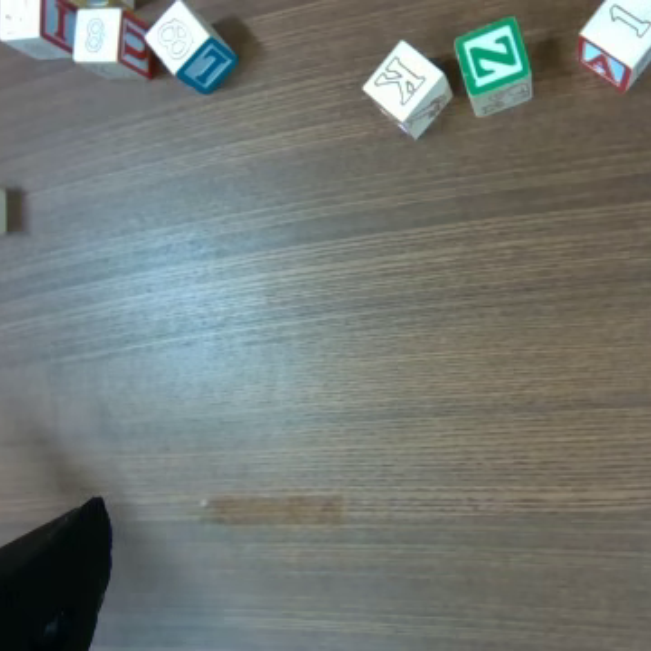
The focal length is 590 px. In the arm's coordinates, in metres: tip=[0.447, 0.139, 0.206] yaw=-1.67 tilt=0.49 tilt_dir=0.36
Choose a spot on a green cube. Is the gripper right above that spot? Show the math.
Green cube: at (492, 47)
Spot straight below the gripper: (488, 396)
Error right in the picture ≈ 0.004 m
Error up in the picture ≈ 0.164 m
Picture right, in the arm's axes = (cos(yaw), sin(yaw)) = (cos(-1.67), sin(-1.67)) = (-0.099, -0.995)
Picture up, in the arm's axes = (-sin(yaw), cos(yaw)) = (0.995, -0.099)
Move = error right × picture right + error up × picture up = 0.004 × (-0.099, -0.995) + 0.164 × (0.995, -0.099) = (0.163, -0.020) m
Target = tip + move = (0.447, 0.139) + (0.163, -0.020) = (0.610, 0.119) m
Length of the move = √(0.163² + (-0.020)²) = 0.164 m
Lined up (within 0.02 m)? 0.164 ≥ 0.02, so no
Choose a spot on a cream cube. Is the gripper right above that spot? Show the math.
Cream cube: at (407, 84)
Spot straight below the gripper: (488, 396)
Error right in the picture ≈ -0.037 m
Error up in the picture ≈ 0.151 m
Picture right, in the arm's axes = (cos(yaw), sin(yaw)) = (cos(-1.67), sin(-1.67)) = (-0.099, -0.995)
Picture up, in the arm's axes = (-sin(yaw), cos(yaw)) = (0.995, -0.099)
Move = error right × picture right + error up × picture up = -0.037 × (-0.099, -0.995) + 0.151 × (0.995, -0.099) = (0.154, 0.022) m
Target = tip + move = (0.447, 0.139) + (0.154, 0.022) = (0.601, 0.161) m
Length of the move = √(0.154² + 0.022²) = 0.156 m
Lined up (within 0.02 m)? 0.156 ≥ 0.02, so no
